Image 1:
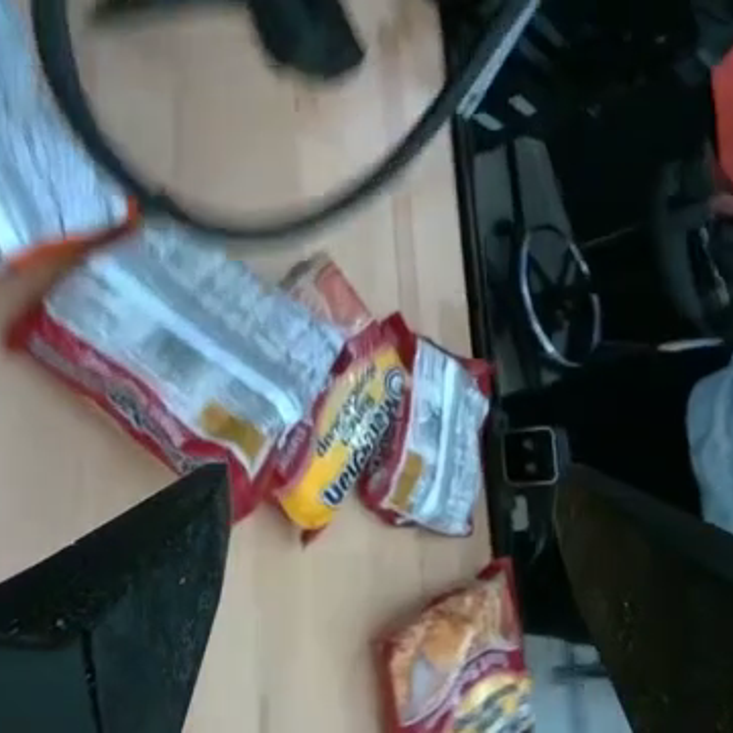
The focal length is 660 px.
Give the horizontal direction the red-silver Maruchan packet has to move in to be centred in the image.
right
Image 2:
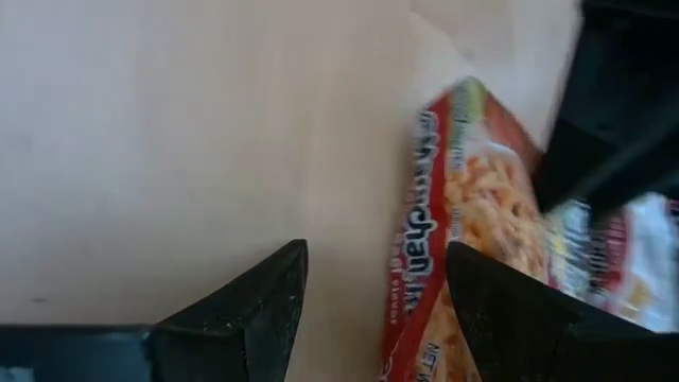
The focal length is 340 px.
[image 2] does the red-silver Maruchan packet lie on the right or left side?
right
